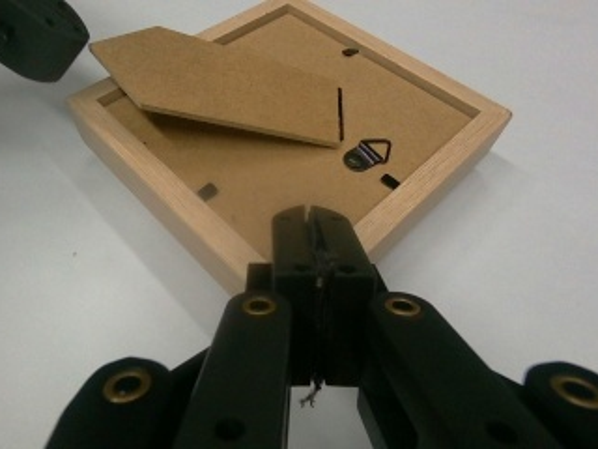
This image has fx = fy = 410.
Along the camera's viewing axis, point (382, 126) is 153 millimeters out.
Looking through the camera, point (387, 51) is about 174 millimeters away.
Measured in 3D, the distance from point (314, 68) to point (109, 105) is 84 millimeters.
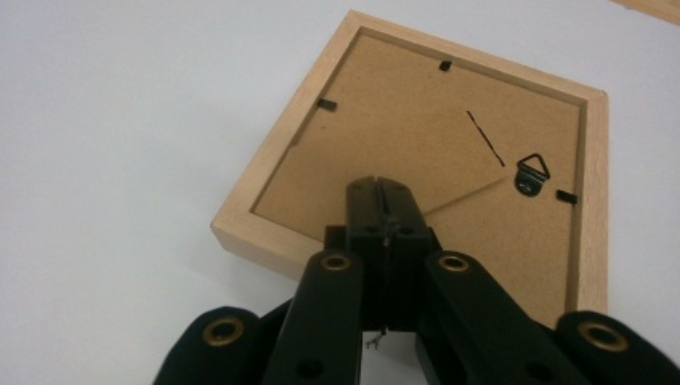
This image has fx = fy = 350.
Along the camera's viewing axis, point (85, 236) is 153 millimeters out.
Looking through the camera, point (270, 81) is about 201 millimeters away.
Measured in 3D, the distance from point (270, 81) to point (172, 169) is 74 millimeters.
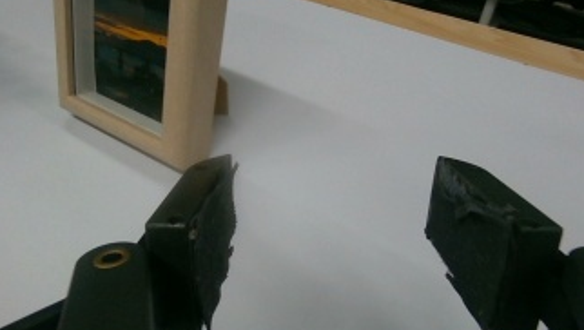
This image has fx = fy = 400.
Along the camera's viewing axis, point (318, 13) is 414 millimeters out.
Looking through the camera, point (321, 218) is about 229 millimeters away.
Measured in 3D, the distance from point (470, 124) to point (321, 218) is 142 millimeters.
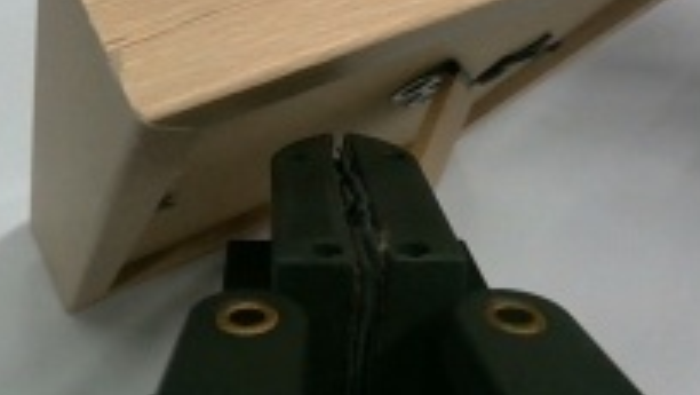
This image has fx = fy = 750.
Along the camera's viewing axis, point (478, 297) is 79 millimeters out.
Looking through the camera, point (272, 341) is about 70 millimeters away.
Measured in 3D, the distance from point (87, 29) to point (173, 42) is 9 millimeters.
